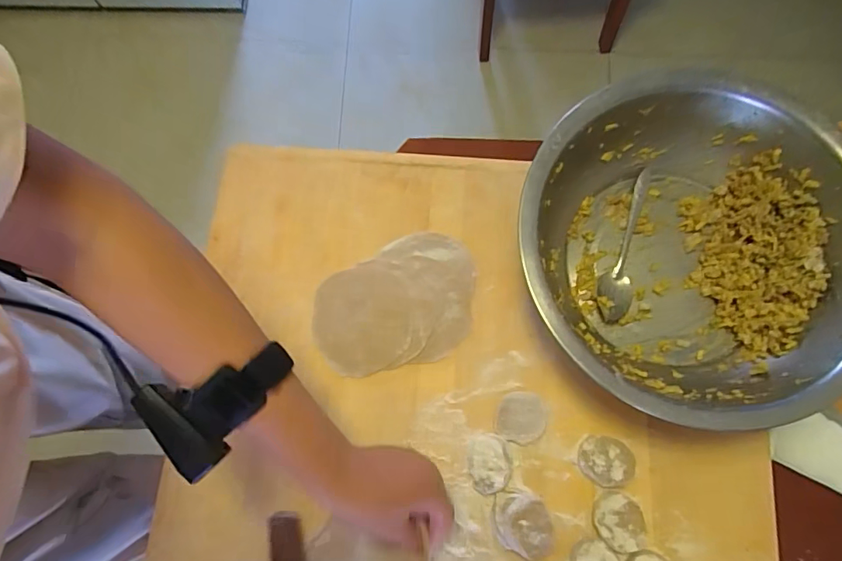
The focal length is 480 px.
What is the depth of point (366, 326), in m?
0.464
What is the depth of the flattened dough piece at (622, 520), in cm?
42.2
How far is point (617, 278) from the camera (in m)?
0.475
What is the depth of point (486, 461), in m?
0.421
